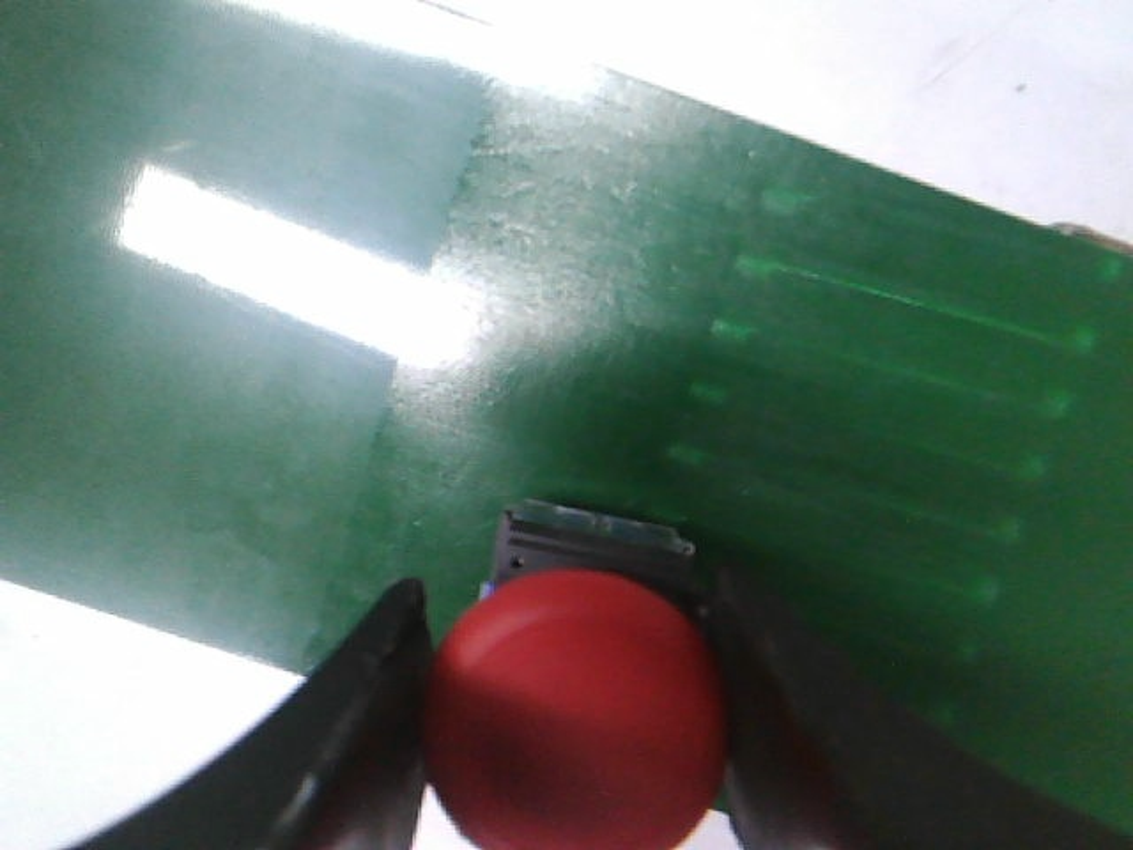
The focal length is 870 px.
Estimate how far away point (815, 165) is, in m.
0.19
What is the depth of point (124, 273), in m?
0.19
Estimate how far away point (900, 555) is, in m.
0.20
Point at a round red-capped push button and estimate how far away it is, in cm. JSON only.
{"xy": [576, 730], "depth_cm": 9.3}
